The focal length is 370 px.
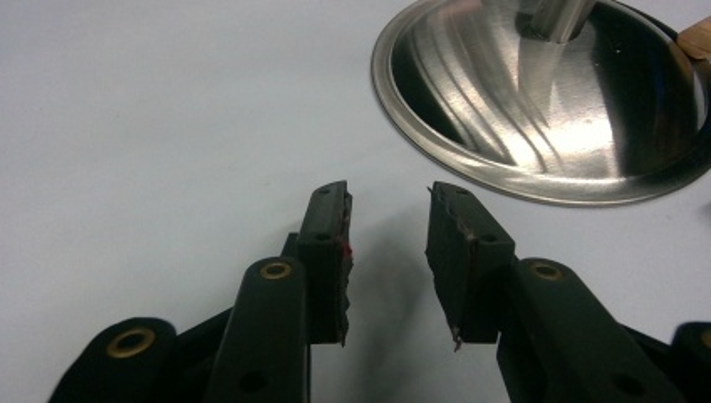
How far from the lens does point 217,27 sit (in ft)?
0.63

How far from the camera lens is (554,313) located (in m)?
0.06

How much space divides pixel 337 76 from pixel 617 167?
0.12 m

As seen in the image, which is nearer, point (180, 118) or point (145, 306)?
point (145, 306)

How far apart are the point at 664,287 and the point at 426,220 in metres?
0.07

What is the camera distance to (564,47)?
160mm

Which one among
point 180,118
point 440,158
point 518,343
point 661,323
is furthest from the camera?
point 180,118

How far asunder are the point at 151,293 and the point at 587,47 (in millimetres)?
199

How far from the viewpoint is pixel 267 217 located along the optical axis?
0.414 feet

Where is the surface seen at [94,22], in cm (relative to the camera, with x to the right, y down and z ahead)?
(-14.2, -9.8, 19.7)

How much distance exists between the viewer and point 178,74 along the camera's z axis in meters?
0.17

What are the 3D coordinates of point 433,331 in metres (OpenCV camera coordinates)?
(0.022, 0.037, 0.103)

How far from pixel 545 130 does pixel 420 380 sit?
0.10 m

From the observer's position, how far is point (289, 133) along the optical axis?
0.15 m

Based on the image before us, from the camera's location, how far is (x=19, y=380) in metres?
0.10

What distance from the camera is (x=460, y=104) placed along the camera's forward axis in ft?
0.49

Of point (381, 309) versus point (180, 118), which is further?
point (180, 118)

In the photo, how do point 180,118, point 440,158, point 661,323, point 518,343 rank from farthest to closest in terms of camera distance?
point 180,118
point 440,158
point 661,323
point 518,343

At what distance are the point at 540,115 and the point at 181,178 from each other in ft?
0.46

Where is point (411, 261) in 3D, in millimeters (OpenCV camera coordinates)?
(18, 19, 115)

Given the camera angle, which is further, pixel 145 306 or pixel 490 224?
pixel 145 306

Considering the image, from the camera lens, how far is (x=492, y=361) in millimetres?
98
